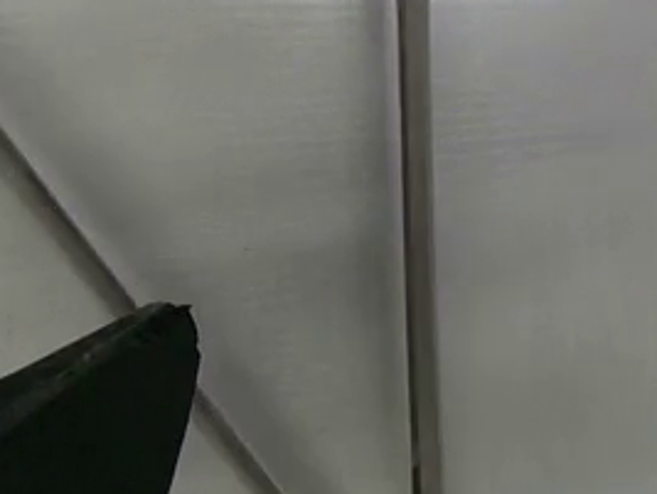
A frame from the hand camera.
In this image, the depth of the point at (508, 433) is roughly 265 mm.
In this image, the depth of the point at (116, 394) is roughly 127 mm.
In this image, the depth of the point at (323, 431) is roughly 255 mm.
